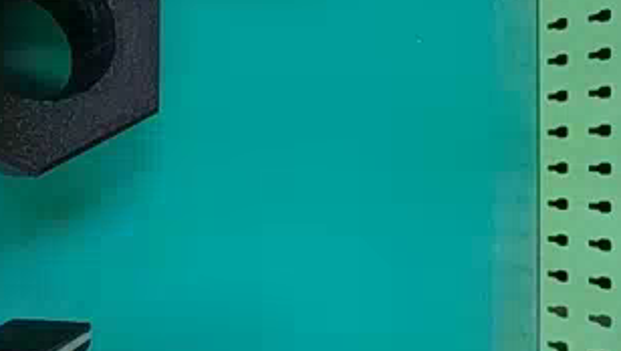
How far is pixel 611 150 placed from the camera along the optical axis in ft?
1.846

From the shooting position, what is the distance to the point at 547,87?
2.012 feet

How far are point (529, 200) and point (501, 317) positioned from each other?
0.164m

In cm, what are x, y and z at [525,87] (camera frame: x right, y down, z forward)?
(29.4, -12.1, 59.4)

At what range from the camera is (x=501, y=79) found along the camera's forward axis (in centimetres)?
55.5

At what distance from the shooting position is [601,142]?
0.570 meters

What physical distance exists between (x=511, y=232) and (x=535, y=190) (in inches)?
3.36

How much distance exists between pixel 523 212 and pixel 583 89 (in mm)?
184

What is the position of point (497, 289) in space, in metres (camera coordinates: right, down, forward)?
(0.241, 0.147, 0.569)

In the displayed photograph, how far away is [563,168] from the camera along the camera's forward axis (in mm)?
618

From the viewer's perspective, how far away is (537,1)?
611 millimetres

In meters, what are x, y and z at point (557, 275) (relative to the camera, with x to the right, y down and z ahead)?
(0.354, 0.143, 0.629)

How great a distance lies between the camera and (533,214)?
62.0cm

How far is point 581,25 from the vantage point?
580 mm

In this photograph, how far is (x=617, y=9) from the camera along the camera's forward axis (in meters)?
0.550
